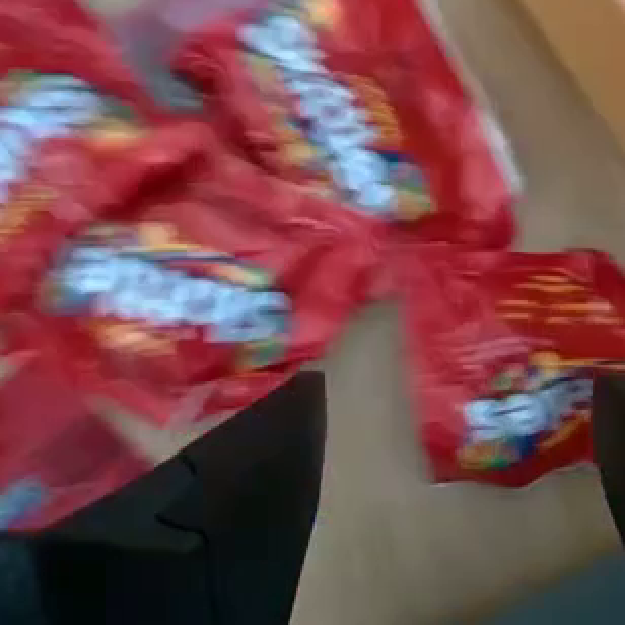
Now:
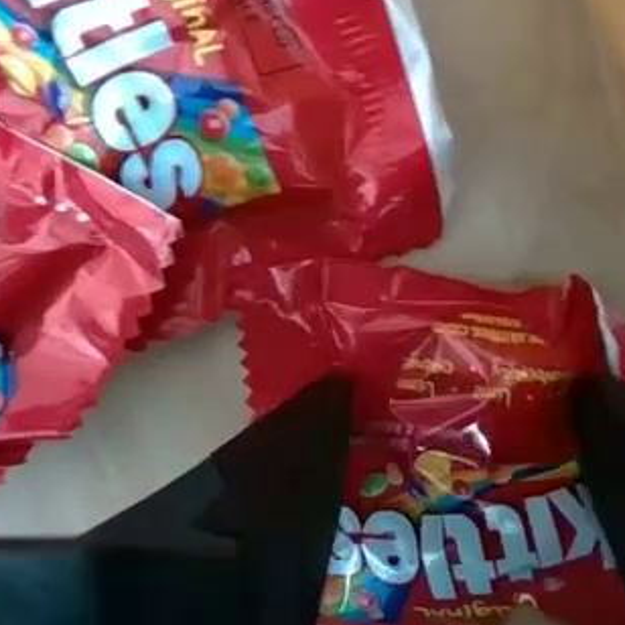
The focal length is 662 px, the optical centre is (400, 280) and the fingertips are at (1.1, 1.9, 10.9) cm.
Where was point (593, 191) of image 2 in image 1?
[604, 207]
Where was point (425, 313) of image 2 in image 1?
[517, 272]
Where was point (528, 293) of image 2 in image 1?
[573, 259]
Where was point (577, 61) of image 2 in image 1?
[587, 136]
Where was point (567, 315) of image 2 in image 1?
[597, 272]
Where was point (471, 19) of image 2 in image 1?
[531, 119]
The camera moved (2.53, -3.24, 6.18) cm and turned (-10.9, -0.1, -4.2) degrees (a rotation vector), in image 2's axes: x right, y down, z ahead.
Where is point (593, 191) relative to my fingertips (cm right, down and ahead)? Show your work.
In image 1: (604, 207)
Lens distortion: small
Without the rotation = (604, 207) rotated by (10.9, 0.1, 4.2) degrees = (623, 91)
Parallax in y = 91 - 191 = -100 px
Pixels from centre = 91 - 280 = -189 px
Depth = (focal length · move down - pixels from centre · move ahead) / parallax = (662 · (-3.24) - (-189) · 6.18) / (-100) = (-2144.88 - (-1168.02)) / (-100) = -976.86 / (-100) = 9.8 cm
Right of the camera = (x - centre x) · depth / focal length = (593 - 400) · 9.8 / 662 = 2.9 cm
Down from the camera = (y - centre y) · depth / focal length = (191 - 280) · 9.8 / 662 = -1.3 cm
Offset = (right, down, depth) - fingertips = (2.9, -1.3, 9.8) - (1.1, 1.9, 10.9) = (1.8, -3.2, -1.1) cm
Would closing now pinch that exact spot? no
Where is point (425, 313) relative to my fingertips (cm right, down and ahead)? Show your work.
In image 1: (517, 272)
Lens distortion: small
Without the rotation = (517, 272) rotated by (10.9, 0.1, 4.2) degrees = (525, 153)
Parallax in y = 153 - 313 = -160 px
Pixels from centre = 153 - 280 = -127 px
Depth = (focal length · move down - pixels from centre · move ahead) / parallax = (662 · (-3.24) - (-127) · 6.18) / (-160) = (-2144.88 - (-784.86)) / (-160) = -1360.02 / (-160) = 8.5 cm
Right of the camera = (x - centre x) · depth / focal length = (425 - 400) · 8.5 / 662 = 0.3 cm
Down from the camera = (y - centre y) · depth / focal length = (313 - 280) · 8.5 / 662 = 0.4 cm
Offset = (right, down, depth) - fingertips = (0.3, 0.4, 8.5) - (1.1, 1.9, 10.9) = (-0.8, -1.5, -2.4) cm
Would closing now pinch that exact spot? no
